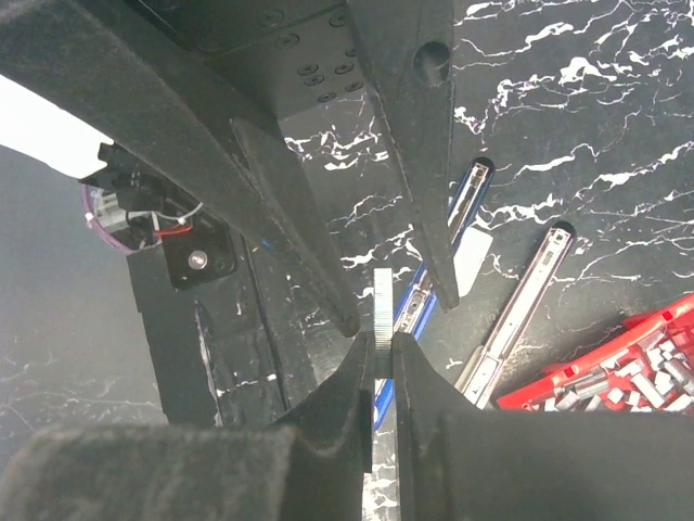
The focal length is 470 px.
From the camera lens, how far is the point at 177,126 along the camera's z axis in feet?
0.328

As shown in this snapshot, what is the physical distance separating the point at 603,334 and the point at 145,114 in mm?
436

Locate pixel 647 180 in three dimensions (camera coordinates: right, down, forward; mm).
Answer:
(298, -79, 437)

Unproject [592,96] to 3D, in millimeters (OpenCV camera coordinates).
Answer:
(255, -171, 465)

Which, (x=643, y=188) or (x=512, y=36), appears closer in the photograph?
(x=643, y=188)

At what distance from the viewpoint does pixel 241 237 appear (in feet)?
1.671

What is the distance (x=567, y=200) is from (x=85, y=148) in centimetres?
41.9

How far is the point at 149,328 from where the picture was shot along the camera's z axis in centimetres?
49.9

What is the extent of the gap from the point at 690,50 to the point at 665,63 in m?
0.030

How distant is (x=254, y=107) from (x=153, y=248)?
0.422m

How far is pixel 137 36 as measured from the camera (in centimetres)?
8.6

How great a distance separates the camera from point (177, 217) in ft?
1.644

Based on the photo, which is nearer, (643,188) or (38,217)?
(643,188)

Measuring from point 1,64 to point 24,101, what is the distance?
295mm

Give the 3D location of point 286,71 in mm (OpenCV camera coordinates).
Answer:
(-16, -53, 133)

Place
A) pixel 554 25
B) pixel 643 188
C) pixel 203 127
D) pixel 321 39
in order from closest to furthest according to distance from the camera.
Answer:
pixel 203 127 < pixel 321 39 < pixel 643 188 < pixel 554 25

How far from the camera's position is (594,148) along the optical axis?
1.488ft

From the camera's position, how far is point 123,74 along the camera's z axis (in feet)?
0.287

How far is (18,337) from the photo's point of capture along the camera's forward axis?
1.726 ft

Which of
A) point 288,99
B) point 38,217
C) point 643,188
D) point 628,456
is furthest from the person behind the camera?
point 38,217

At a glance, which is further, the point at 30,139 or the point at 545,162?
the point at 545,162

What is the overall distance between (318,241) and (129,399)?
1.398 ft

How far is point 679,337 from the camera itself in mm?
392
